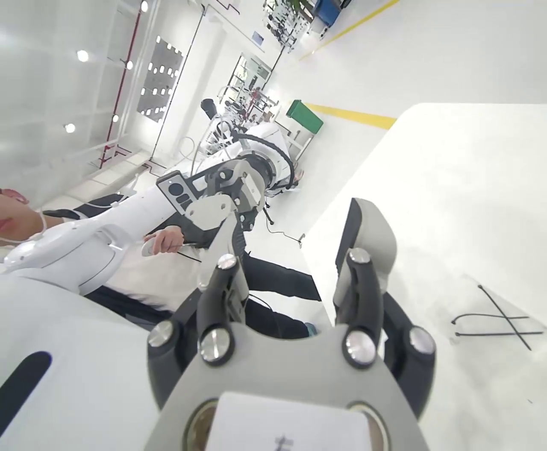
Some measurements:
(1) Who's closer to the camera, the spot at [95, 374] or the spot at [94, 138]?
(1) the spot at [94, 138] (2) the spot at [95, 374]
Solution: (2)
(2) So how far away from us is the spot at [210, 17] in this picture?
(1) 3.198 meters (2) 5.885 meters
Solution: (2)
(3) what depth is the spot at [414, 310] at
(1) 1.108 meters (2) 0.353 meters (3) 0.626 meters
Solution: (2)
